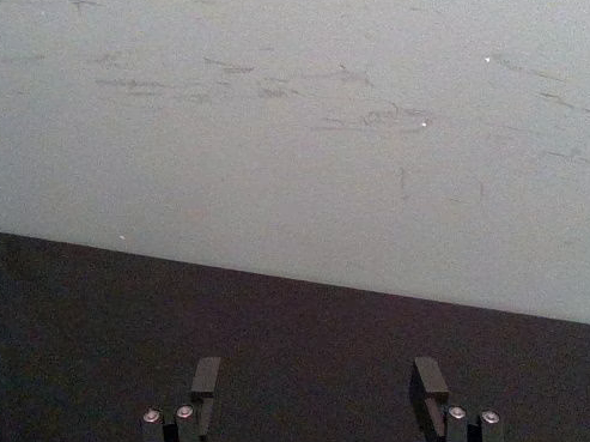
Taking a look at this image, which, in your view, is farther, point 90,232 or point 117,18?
point 90,232

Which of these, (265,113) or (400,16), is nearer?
(400,16)

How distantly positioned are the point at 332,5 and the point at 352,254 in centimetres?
20.6

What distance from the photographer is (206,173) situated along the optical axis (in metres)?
0.413

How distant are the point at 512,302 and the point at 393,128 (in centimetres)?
19.6

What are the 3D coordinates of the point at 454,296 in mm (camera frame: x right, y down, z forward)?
(146, 69, 430)

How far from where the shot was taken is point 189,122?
1.301ft

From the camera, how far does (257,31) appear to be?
1.169 ft

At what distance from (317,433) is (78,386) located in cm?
15.9

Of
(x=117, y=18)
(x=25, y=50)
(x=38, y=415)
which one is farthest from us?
(x=25, y=50)

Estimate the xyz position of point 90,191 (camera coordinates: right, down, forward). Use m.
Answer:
(-0.192, -0.028, 0.441)

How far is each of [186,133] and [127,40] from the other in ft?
0.280

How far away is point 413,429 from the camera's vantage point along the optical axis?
0.302 metres

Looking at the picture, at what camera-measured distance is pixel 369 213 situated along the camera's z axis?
0.406 meters

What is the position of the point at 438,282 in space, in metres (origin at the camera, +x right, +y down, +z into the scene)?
(0.130, 0.055, 0.426)

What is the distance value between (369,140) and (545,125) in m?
0.132

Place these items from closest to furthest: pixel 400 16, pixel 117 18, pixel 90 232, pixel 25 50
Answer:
1. pixel 400 16
2. pixel 117 18
3. pixel 25 50
4. pixel 90 232

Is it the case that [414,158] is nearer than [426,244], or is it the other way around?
[414,158]

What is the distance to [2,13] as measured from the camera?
383 millimetres

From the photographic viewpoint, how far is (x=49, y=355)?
32.9 cm

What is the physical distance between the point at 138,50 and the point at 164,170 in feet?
0.333

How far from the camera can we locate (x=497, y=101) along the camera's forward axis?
351 millimetres

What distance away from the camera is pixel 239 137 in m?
0.395
